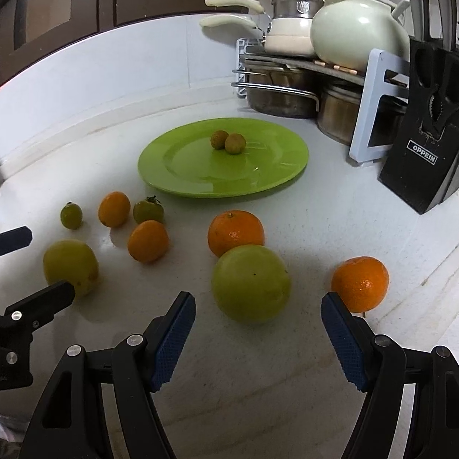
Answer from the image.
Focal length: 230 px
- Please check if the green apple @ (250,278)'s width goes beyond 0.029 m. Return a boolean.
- True
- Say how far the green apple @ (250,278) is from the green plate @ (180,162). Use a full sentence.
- A string stretched from the green apple @ (250,278) to the green plate @ (180,162) would measure 0.212 m.
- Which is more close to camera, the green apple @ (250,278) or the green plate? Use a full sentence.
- Comparing how far the green apple @ (250,278) and the green plate are from the camera, the nearer is the green apple.
